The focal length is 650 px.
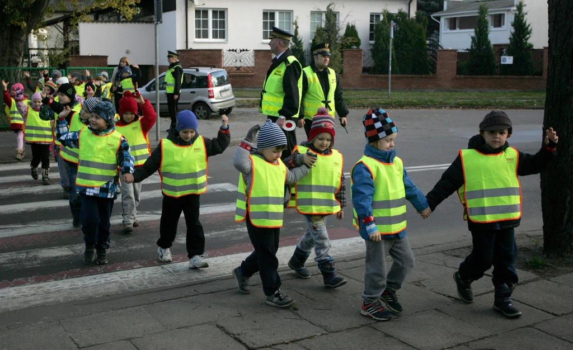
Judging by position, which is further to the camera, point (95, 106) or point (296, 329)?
point (95, 106)

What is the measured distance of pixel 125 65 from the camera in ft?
52.9

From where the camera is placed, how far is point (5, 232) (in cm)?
802

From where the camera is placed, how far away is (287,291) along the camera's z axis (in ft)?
18.9

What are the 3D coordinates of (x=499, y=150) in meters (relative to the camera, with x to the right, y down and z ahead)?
(1.69, -0.19, 5.16)

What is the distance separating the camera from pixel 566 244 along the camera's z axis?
20.7 feet

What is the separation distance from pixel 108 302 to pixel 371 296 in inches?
87.0

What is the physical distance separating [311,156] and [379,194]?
0.75 metres

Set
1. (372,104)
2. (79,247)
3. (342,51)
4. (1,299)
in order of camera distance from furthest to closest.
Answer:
1. (342,51)
2. (372,104)
3. (79,247)
4. (1,299)

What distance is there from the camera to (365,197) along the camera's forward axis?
4.90 m

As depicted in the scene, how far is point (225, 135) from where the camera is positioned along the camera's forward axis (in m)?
6.34

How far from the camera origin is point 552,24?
6254mm

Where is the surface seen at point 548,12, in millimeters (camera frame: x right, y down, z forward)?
(2635, -1640, 6555)

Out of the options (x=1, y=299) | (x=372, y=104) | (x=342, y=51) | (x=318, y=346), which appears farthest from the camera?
(x=342, y=51)

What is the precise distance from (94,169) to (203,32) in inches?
1181

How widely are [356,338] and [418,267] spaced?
1909mm

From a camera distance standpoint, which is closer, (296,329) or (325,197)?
(296,329)

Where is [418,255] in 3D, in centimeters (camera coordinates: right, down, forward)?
(139, 85, 686)

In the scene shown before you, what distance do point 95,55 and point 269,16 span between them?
9909 mm

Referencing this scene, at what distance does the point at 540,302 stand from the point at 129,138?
5.03 m

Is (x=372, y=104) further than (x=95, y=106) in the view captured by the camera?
Yes

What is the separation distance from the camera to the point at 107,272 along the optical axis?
6445 mm

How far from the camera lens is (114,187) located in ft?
21.7
